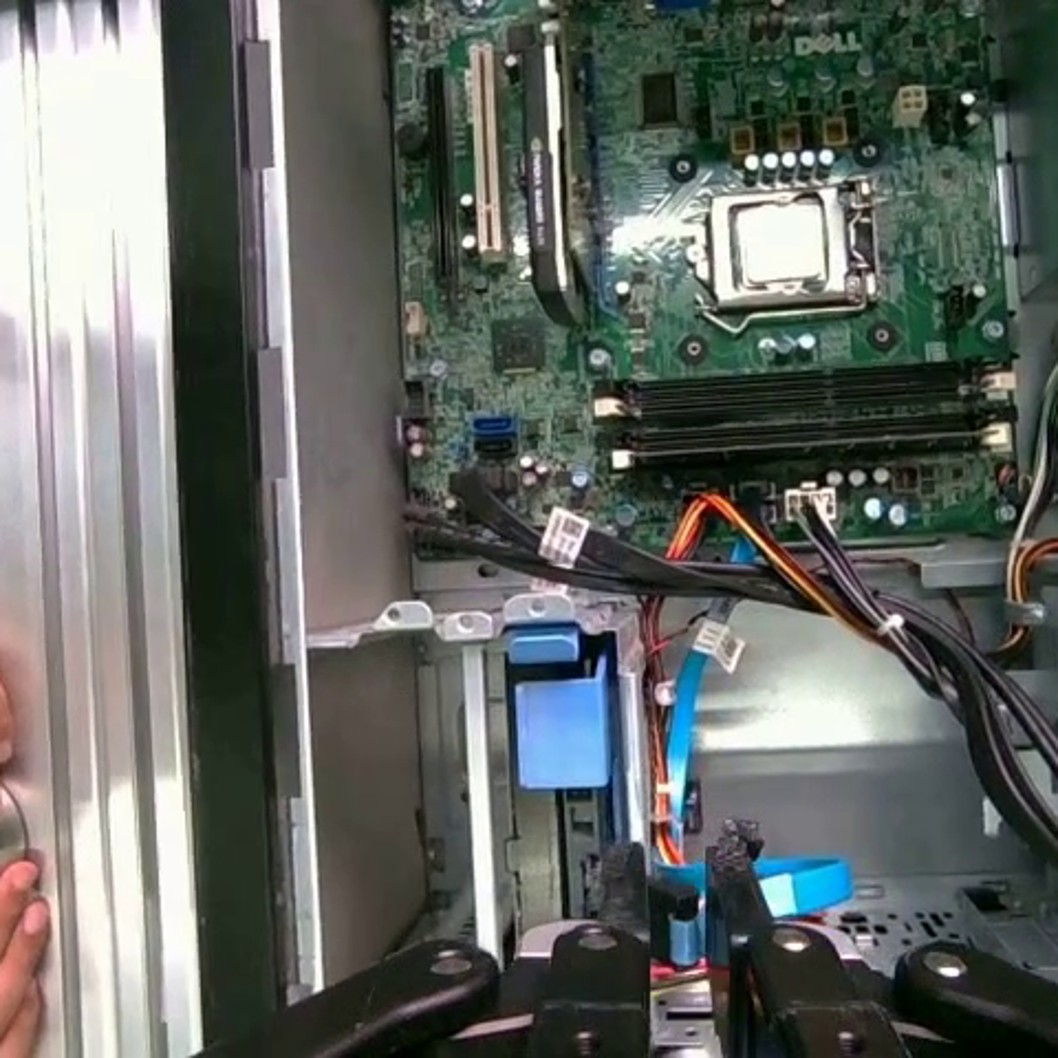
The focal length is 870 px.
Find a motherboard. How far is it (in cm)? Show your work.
Pixel: (699, 225)
Edge pixels: (402, 276), (1002, 263)
Size in the image = sqrt((1002 - 402)^2 + (276 - 263)^2) = 600 px
True size ≈ 24.4 cm
Depth = focal length * true size / size in the image = 870 * 24.4 / 600 = 35.4 cm
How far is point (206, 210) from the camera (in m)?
0.205
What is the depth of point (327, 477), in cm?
28.0
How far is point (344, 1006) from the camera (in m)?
0.095
